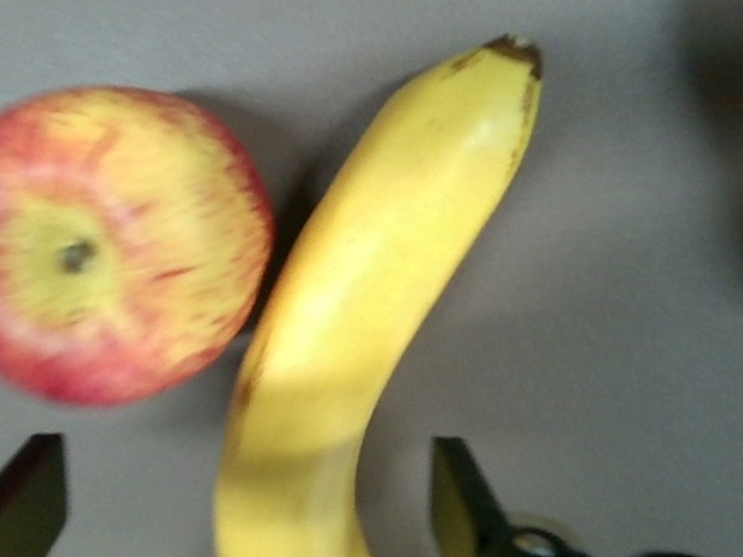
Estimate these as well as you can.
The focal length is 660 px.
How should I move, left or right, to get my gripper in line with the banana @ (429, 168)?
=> right
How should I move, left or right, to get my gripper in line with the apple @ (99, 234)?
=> left
